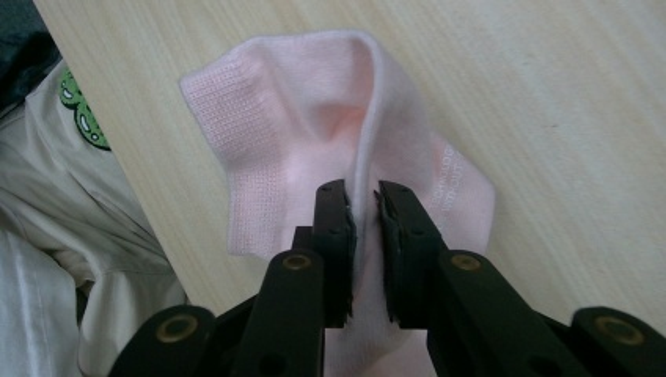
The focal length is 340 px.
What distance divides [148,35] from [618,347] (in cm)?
18.4

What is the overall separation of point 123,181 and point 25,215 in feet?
0.182

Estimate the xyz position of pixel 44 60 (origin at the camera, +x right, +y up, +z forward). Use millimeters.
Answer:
(-184, 82, 217)

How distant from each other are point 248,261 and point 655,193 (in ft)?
0.505

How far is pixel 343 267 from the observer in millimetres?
76

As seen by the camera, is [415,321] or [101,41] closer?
[415,321]

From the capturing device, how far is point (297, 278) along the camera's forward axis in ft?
0.213

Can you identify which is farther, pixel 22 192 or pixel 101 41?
pixel 22 192

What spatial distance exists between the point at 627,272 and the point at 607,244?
0.012 metres

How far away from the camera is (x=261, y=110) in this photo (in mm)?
98

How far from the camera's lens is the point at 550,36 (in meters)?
0.125

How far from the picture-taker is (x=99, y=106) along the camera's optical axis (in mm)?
155

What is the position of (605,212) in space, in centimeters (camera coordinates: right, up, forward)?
(9.9, -0.9, 12.2)

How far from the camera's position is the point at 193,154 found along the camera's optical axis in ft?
0.485

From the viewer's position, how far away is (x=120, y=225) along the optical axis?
23.5 cm

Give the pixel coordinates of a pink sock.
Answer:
(330, 142)

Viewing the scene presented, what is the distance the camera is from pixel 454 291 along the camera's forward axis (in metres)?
0.061
